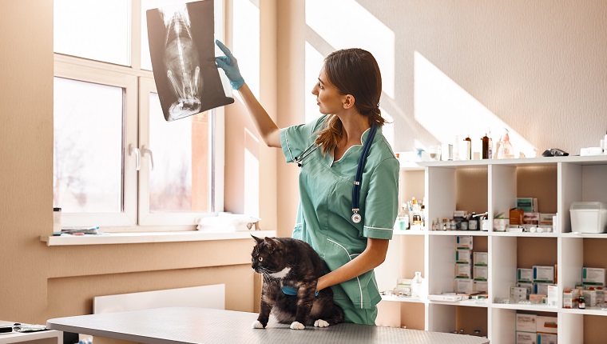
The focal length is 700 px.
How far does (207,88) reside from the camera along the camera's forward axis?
2.45m

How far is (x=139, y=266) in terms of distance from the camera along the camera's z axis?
12.3ft

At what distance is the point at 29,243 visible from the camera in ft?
10.8

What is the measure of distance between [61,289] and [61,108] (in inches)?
39.4

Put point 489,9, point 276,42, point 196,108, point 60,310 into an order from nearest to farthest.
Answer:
point 196,108
point 60,310
point 489,9
point 276,42

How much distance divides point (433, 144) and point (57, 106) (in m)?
2.15

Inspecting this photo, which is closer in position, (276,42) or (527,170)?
(527,170)

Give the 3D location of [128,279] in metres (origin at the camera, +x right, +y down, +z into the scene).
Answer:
(-0.93, 0.57, 3.71)

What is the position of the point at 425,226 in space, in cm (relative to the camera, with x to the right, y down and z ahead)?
(68, 30, 390)

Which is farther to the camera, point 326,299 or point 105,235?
point 105,235

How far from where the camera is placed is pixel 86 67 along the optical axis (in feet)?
12.8

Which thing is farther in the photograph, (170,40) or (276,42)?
(276,42)

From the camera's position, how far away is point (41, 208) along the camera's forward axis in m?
3.35

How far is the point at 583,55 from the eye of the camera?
12.2ft

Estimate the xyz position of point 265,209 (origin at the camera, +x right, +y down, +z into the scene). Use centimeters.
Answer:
(-25, 24, 461)

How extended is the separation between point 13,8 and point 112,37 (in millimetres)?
851

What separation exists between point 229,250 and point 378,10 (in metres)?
1.77

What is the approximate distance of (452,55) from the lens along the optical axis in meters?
4.16

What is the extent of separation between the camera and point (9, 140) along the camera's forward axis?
3.24 m

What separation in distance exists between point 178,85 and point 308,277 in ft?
3.32

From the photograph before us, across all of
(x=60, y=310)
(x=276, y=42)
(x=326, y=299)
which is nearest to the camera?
(x=326, y=299)

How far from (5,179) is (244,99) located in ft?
4.76

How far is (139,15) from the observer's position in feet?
13.8
